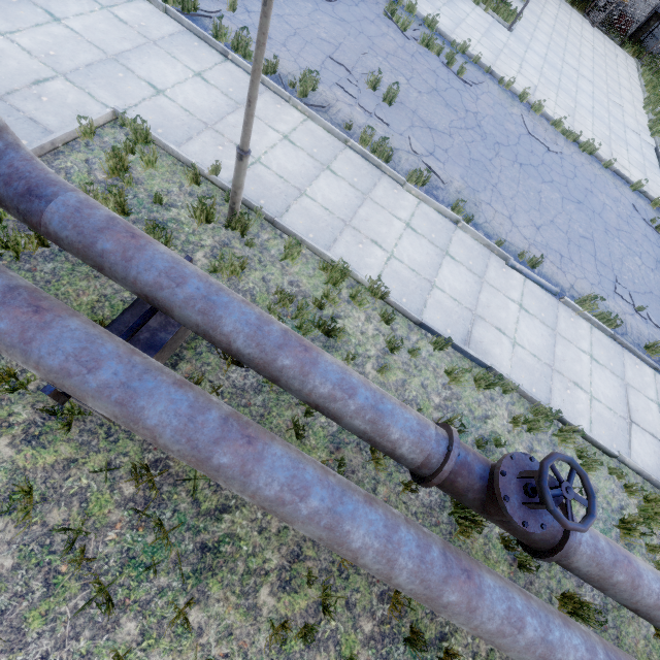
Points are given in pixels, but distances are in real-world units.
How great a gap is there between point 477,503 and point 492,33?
1897 cm

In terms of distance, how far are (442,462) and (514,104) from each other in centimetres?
1368

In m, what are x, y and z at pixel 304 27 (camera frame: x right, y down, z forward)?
(-0.66, -7.89, 8.60)

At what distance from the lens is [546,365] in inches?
259

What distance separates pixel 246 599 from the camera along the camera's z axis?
339 centimetres

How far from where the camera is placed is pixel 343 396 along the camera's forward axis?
10.9 ft

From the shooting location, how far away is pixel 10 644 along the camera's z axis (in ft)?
8.91

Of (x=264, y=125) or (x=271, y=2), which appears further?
(x=264, y=125)

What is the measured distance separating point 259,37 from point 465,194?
6.46 m

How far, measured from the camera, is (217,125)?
6000 millimetres

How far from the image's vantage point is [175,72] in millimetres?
6168

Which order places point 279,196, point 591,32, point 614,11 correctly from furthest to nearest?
point 614,11 > point 591,32 > point 279,196

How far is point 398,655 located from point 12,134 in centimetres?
658

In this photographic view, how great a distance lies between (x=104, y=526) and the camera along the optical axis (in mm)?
3221

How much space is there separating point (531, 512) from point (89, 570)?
4254mm

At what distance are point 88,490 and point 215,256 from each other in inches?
126

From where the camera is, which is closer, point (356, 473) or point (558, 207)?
point (356, 473)

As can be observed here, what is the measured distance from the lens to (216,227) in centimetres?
509

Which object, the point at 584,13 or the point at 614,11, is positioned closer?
the point at 584,13

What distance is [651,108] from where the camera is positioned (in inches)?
763

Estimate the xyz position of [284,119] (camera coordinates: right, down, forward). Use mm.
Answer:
(-941, -4324, 6766)

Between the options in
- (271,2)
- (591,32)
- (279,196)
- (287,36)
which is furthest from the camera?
(591,32)

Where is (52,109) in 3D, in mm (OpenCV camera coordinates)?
(-4122, -3266, 4895)
